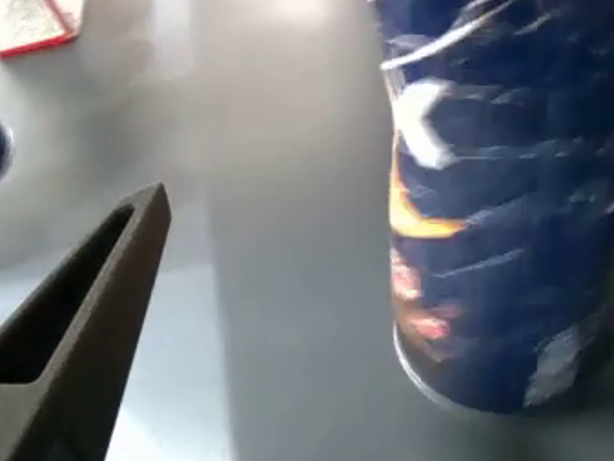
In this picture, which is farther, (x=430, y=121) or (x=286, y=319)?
(x=286, y=319)

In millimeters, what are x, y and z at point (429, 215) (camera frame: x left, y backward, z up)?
(-25, -119, 3)

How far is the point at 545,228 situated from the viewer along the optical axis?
4.37 inches

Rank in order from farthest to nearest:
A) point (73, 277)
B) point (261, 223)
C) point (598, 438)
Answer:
point (261, 223) > point (598, 438) > point (73, 277)

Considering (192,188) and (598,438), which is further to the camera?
(192,188)

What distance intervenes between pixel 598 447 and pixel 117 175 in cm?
22.4

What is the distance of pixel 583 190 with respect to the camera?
0.342ft

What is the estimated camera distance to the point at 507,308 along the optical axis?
0.427 ft

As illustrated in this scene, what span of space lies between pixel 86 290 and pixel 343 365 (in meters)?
0.12

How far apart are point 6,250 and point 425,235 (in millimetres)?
211

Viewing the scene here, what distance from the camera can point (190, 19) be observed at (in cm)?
35.2

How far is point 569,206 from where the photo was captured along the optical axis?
107 millimetres

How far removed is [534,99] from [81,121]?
26.8 centimetres

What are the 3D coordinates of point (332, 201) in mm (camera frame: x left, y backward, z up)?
(-11, -250, 12)

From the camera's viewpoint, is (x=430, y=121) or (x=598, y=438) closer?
(x=430, y=121)

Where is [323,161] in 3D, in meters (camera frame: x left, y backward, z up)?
(-0.008, -0.265, 0.031)

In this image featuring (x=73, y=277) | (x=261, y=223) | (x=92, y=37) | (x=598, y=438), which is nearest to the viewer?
(x=73, y=277)

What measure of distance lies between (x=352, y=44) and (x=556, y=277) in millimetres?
220

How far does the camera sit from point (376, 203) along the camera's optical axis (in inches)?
9.62

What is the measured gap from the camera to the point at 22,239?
0.885 ft

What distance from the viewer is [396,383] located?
0.20 metres

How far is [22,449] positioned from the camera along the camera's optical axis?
72 mm

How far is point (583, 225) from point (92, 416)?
91mm
